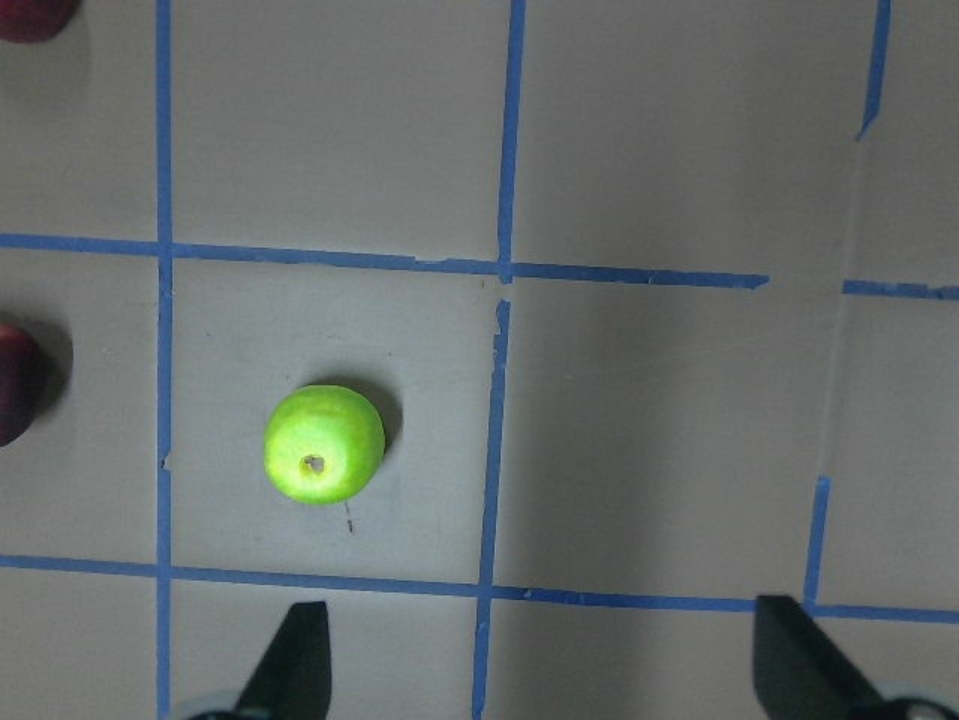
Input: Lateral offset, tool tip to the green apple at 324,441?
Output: 11.5 centimeters to the left
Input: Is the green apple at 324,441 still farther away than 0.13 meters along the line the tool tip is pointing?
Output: Yes
